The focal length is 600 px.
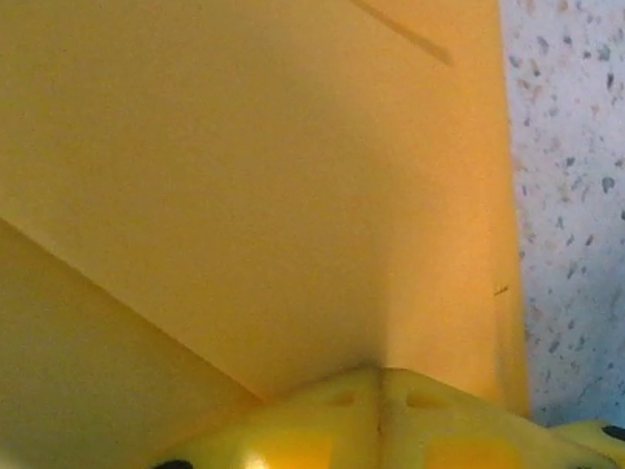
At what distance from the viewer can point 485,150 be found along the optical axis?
0.300 feet

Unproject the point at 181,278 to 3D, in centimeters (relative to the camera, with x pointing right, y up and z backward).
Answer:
(-1.5, -0.5, -7.4)

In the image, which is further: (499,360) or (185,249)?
(499,360)

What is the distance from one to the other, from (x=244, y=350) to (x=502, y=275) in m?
0.048

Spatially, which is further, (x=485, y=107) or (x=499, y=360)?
(x=499, y=360)

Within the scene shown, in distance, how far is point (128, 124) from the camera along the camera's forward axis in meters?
0.064

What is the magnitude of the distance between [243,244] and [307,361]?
22 mm

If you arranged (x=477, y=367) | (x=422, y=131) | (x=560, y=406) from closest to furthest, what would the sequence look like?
(x=422, y=131) → (x=477, y=367) → (x=560, y=406)

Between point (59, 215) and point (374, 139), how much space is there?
0.128 feet

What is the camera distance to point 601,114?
0.104m

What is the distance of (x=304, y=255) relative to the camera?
0.267 ft

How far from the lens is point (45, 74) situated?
5.8 centimetres

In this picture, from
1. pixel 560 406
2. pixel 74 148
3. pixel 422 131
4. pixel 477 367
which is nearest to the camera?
pixel 74 148

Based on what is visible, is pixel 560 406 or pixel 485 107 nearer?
pixel 485 107

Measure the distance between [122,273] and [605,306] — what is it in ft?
0.338

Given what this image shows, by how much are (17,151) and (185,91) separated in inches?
0.68

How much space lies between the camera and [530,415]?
125 mm

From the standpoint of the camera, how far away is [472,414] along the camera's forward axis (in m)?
0.075

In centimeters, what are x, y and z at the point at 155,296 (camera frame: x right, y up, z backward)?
(-1.8, -0.7, -7.3)

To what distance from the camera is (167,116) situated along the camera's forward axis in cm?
6.6

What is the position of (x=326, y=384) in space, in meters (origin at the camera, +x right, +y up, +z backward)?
(0.002, -0.021, -0.085)

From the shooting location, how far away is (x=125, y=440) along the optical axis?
76 millimetres
